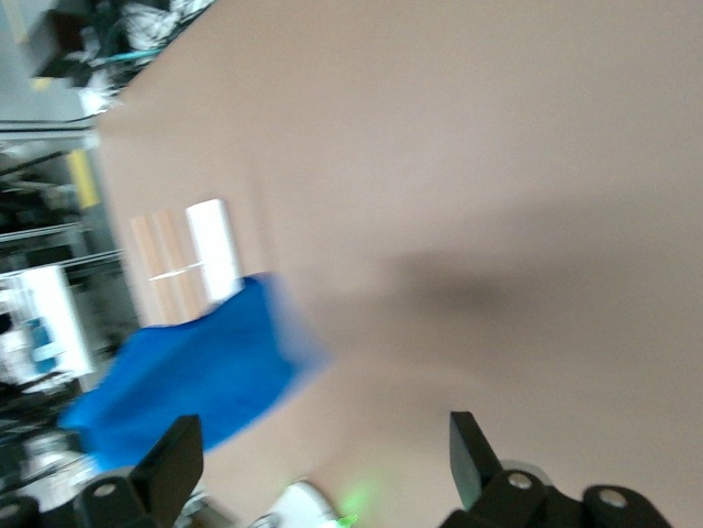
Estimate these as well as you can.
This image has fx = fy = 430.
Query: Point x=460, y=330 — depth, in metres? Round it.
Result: approximately 0.54 m
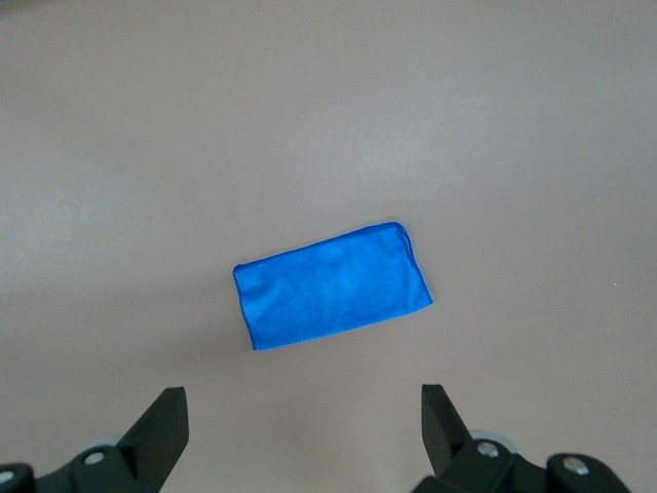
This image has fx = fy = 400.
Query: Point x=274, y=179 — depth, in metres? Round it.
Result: approximately 0.62 m
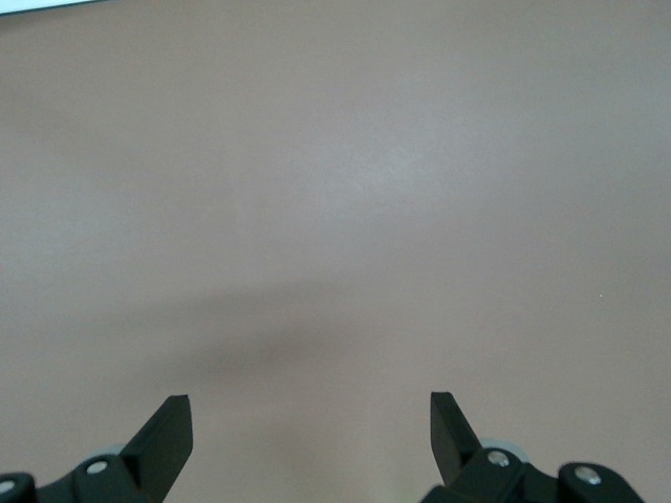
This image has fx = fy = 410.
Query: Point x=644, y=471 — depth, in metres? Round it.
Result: approximately 0.69 m
